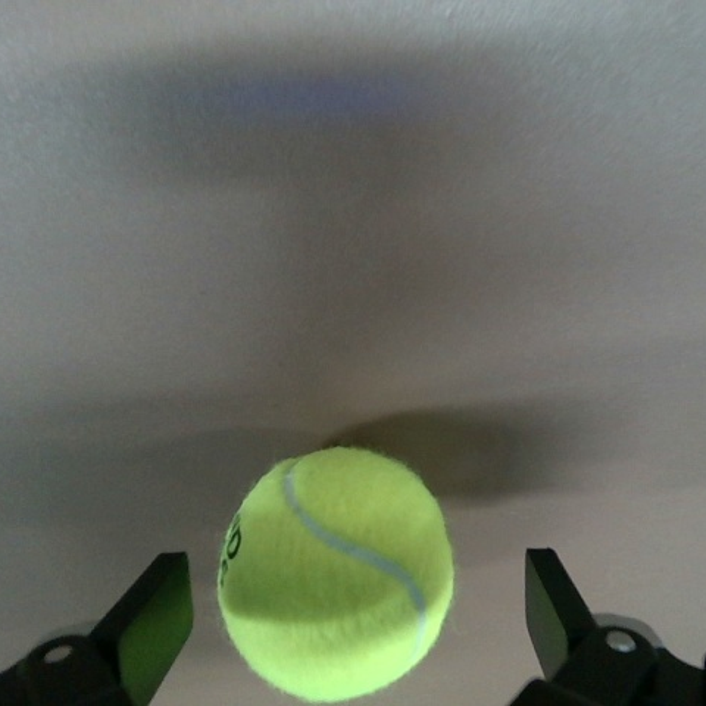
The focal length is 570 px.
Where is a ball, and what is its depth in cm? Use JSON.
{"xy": [336, 592], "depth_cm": 13.9}
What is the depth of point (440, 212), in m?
0.152
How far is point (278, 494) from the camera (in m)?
0.152
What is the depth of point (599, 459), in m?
0.186
